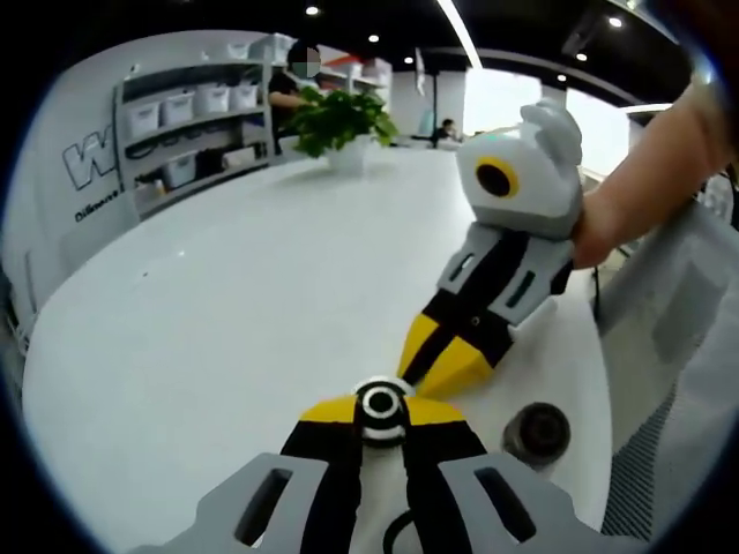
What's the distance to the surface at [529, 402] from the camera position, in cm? 12.9 cm
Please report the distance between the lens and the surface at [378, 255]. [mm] 286 mm
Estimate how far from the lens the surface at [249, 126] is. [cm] 204.4 cm
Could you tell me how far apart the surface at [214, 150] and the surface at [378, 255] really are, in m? 2.223 m
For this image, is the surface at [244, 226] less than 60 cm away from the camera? Yes
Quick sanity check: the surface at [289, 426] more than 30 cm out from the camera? No
